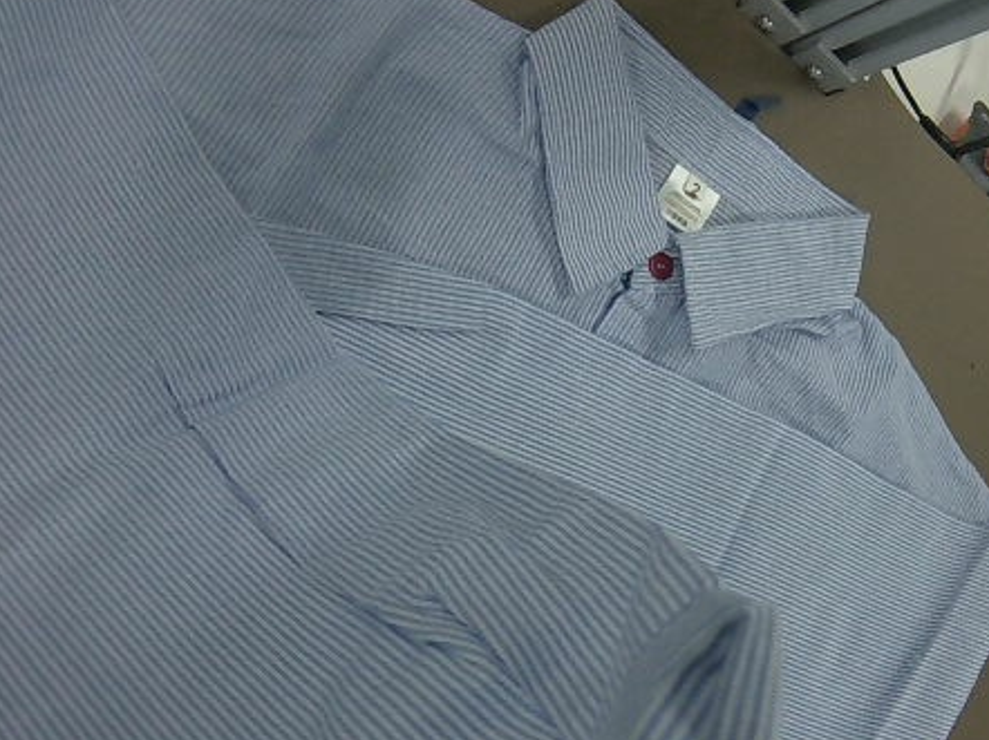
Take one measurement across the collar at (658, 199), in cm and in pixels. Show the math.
Actual size: about 15.5 cm
Edges: (537, 96), (797, 318)
Size in pixels = sqrt((797 - 537)^2 + (318 - 96)^2) = 342 px
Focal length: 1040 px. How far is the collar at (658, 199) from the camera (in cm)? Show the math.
Distance from the camera = focal length * actual size / size in pixels = 1040 * 15.5 / 342 = 47.1 cm
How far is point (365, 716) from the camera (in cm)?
28.6
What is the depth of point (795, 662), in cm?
49.2
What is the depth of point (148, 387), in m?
0.338
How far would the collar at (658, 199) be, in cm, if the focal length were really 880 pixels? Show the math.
Distance from the camera = focal length * actual size / size in pixels = 880 * 15.5 / 342 = 39.9 cm
